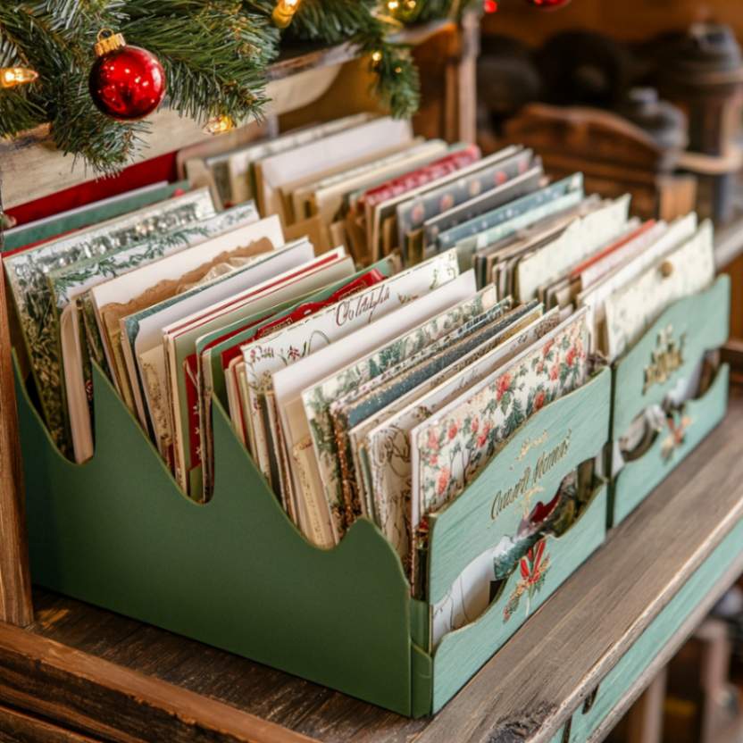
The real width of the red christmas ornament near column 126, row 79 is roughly six centimetres.
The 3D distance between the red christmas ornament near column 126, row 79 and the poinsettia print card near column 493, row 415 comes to thirty-three centimetres.
